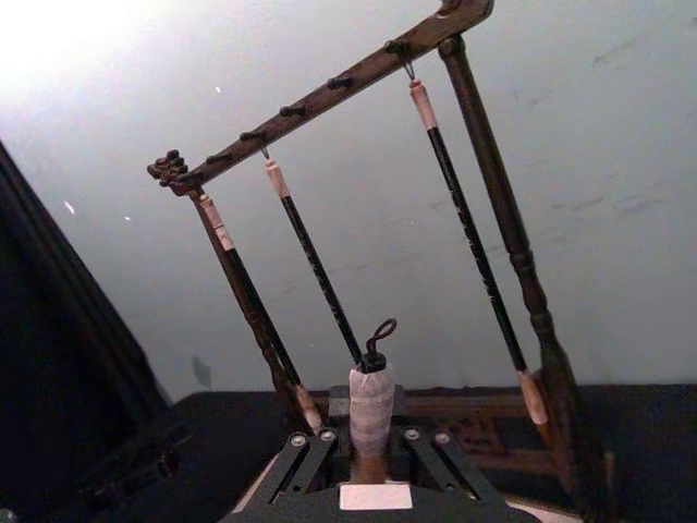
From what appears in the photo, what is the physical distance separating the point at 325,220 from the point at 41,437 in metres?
0.765

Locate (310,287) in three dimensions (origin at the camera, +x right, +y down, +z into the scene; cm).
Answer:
(-4.8, 3.5, 59.5)

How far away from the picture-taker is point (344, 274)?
553 mm

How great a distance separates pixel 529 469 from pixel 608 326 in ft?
0.578

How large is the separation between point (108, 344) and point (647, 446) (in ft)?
3.209

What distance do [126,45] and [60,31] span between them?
160 mm

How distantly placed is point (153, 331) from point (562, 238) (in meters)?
0.819

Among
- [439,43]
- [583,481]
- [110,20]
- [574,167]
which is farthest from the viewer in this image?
[110,20]

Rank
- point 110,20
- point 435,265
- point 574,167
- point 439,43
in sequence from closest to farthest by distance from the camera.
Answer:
1. point 439,43
2. point 574,167
3. point 435,265
4. point 110,20

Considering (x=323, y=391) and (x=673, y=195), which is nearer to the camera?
(x=673, y=195)

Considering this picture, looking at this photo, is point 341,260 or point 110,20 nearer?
point 341,260

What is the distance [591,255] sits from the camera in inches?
15.04

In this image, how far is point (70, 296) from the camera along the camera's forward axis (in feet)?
3.004

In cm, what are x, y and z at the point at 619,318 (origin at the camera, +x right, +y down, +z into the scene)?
(25.1, 5.2, 39.1)

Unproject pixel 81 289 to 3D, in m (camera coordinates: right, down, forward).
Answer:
(-0.579, 0.060, 0.931)

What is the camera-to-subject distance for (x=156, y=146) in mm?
650

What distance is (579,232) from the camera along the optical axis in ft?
1.247

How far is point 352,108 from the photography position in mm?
450

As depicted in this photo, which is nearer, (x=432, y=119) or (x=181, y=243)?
(x=432, y=119)

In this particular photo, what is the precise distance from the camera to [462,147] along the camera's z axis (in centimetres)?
40.5

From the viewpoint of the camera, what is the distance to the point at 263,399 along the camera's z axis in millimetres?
728

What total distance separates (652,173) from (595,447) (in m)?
0.213

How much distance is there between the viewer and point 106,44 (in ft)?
2.015
